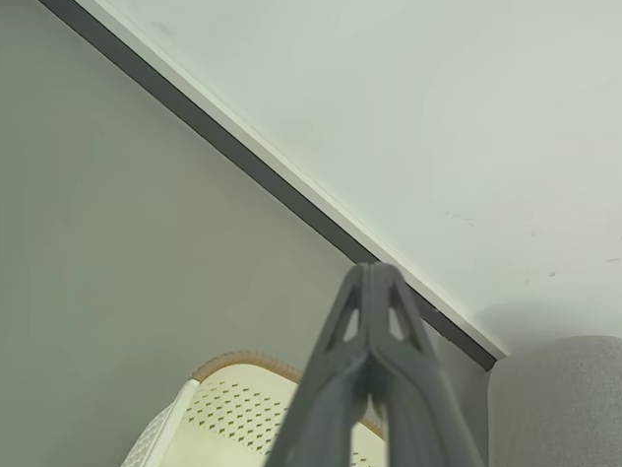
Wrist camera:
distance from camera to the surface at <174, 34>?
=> About 688 mm from the camera.
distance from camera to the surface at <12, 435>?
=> About 435 mm from the camera.
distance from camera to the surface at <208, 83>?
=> About 720 mm from the camera.
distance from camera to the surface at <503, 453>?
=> About 635 mm from the camera.
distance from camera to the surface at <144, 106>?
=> About 735 mm from the camera.
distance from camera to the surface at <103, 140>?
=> About 663 mm from the camera.
